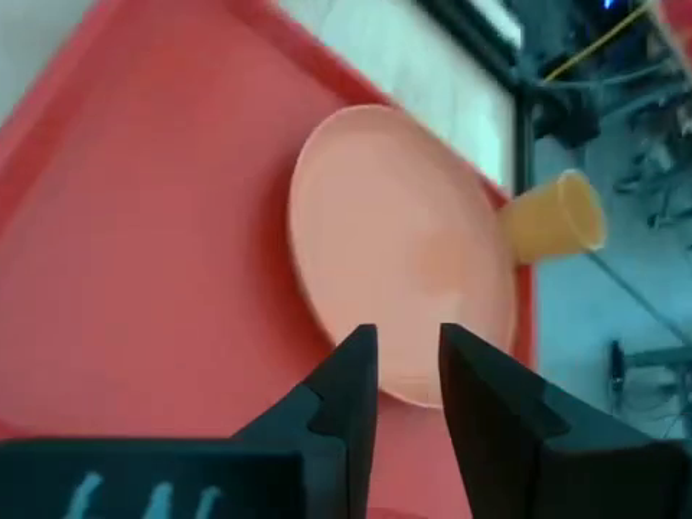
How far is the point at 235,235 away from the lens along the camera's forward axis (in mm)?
304

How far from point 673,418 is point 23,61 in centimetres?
285.7

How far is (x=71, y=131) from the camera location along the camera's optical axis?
0.257 meters

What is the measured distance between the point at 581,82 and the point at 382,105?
298.6cm

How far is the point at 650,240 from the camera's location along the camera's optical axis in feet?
10.686

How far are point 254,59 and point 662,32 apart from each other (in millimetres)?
2525

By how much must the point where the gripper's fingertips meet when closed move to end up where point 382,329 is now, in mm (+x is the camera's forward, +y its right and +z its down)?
(245, 14, 34)

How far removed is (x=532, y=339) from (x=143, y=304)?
1.186ft

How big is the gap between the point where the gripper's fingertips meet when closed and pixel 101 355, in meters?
0.189

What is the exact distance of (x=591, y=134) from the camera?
2774 millimetres

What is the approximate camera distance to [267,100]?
1.157 ft

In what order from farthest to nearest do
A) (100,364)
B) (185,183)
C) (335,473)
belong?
(185,183) → (100,364) → (335,473)

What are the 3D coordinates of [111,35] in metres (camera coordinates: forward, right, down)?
(0.276, -0.137, -0.131)

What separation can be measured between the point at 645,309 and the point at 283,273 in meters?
3.256

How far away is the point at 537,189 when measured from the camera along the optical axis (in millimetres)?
435

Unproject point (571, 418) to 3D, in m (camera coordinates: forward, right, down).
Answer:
(0.061, 0.030, 0.022)

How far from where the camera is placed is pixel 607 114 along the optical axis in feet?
9.735

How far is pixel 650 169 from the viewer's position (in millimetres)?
3561

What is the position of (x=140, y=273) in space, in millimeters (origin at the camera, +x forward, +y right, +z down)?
(260, -113, 8)

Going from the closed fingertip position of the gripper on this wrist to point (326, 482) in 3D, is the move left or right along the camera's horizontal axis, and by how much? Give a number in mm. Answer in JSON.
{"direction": "left", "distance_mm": 16}

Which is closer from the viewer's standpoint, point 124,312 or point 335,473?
point 335,473

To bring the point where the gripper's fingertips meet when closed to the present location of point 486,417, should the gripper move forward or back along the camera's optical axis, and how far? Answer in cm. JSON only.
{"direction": "back", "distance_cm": 3.5}

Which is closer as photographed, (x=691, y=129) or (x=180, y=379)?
(x=180, y=379)

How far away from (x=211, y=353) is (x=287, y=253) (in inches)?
3.46

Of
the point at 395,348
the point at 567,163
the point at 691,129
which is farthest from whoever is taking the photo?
the point at 691,129

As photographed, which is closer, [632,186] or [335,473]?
[335,473]

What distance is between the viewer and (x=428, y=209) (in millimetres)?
435
